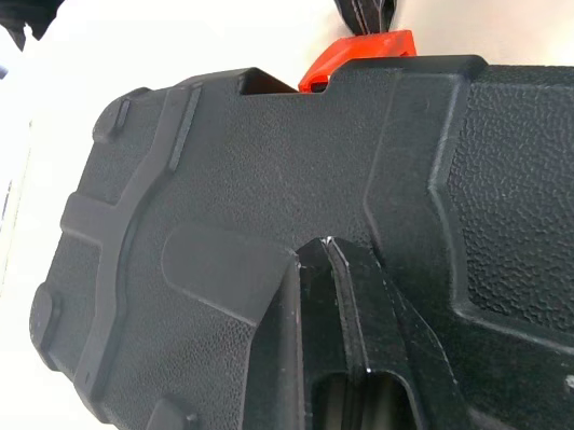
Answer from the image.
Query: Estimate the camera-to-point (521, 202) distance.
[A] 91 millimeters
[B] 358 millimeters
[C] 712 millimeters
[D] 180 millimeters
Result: A
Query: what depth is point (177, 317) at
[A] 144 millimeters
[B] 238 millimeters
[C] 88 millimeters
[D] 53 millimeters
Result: A
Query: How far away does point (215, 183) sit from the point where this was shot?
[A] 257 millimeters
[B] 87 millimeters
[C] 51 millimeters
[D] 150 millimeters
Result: D
